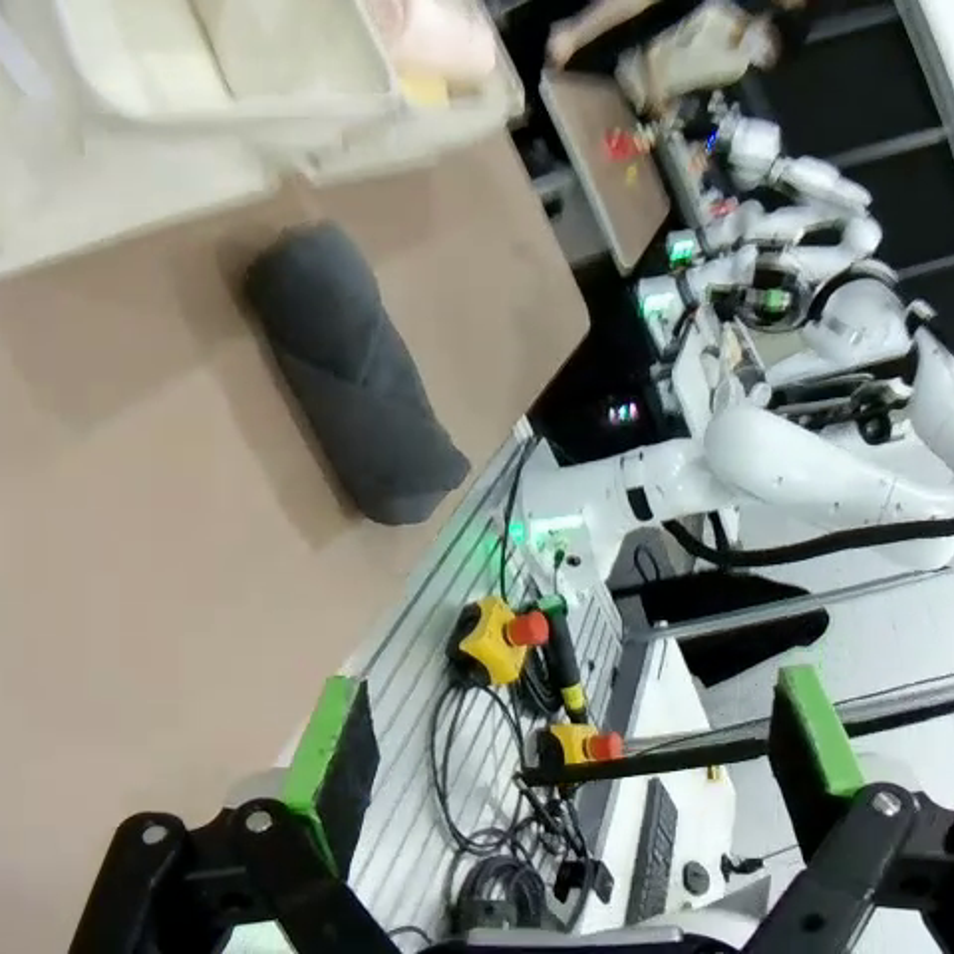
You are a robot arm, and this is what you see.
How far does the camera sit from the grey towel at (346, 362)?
Looks like 43.7 cm.
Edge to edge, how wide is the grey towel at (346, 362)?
My estimate is 7.9 cm.
